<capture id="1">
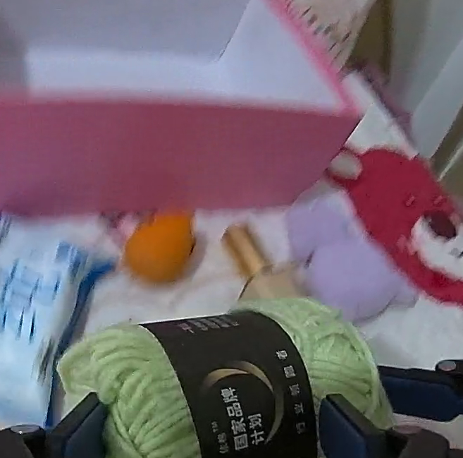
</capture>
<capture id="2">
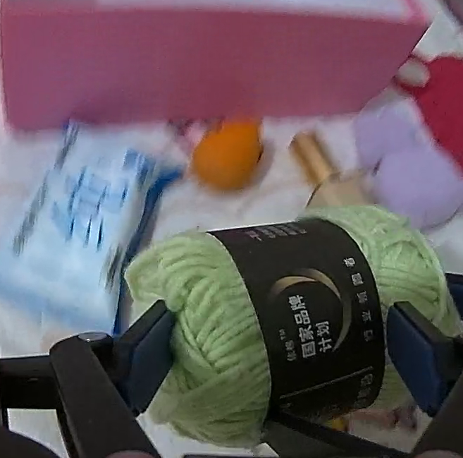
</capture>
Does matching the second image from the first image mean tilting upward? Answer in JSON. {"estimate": "no"}
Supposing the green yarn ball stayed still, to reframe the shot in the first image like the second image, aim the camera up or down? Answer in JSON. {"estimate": "down"}
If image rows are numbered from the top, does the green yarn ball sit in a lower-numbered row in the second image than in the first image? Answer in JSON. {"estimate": "yes"}
